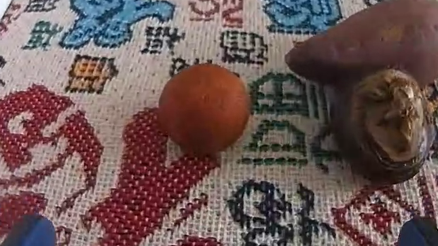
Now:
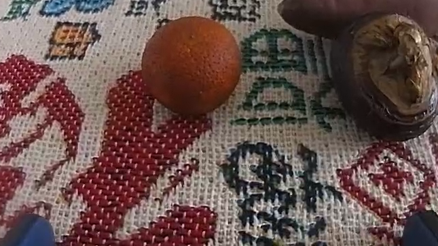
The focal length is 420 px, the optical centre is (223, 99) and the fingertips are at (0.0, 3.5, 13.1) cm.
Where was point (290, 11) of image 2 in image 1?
[296, 61]
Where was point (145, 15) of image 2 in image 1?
[160, 54]
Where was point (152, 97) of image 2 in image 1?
[166, 134]
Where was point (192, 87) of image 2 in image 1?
[205, 130]
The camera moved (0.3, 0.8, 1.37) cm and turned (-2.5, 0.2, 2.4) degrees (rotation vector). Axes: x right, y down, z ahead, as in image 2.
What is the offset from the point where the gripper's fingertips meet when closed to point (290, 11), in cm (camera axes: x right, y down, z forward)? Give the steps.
Match in image 1: (296, 61)
Lens distortion: small
Corrected for the turn = (296, 61) rotated by (2.5, -0.2, -2.4) degrees = (293, 39)
Disparity in y = 39 - 11 = 28 px
Pixels from centre = 39 - 99 = -60 px
Depth = (focal length * move down - pixels from centre * move ahead) / disparity = (420 * 0.8 - (-60) * 1.37) / 28 = (336 - (-82.2)) / 28 = 418.2 / 28 = 14.9 cm
Right of the camera = (x - centre x) * depth / focal length = (290 - 223) * 14.9 / 420 = 2.4 cm
Down from the camera = (y - centre y) * depth / focal length = (11 - 99) * 14.9 / 420 = -3.1 cm
From the fingertips = (right, down, depth) - fingertips = (2.4, -3.1, 14.9) - (0.0, 3.5, 13.1) = (2.4, -6.6, 1.8) cm
Between the fingers? no
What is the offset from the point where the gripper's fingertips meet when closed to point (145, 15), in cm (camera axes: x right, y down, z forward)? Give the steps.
Match in image 1: (160, 54)
Lens distortion: small
Corrected for the turn = (160, 54) rotated by (2.5, -0.2, -2.4) degrees = (156, 38)
Disparity in y = 38 - 15 = 23 px
Pixels from centre = 38 - 99 = -61 px
Depth = (focal length * move down - pixels from centre * move ahead) / disparity = (420 * 0.8 - (-61) * 1.37) / 23 = (336 - (-83.57)) / 23 = 419.57 / 23 = 18.2 cm
Right of the camera = (x - centre x) * depth / focal length = (145 - 223) * 18.2 / 420 = -3.4 cm
Down from the camera = (y - centre y) * depth / focal length = (15 - 99) * 18.2 / 420 = -3.6 cm
From the fingertips = (right, down, depth) - fingertips = (-3.4, -3.6, 18.2) - (0.0, 3.5, 13.1) = (-3.4, -7.1, 5.1) cm
Between the fingers? no
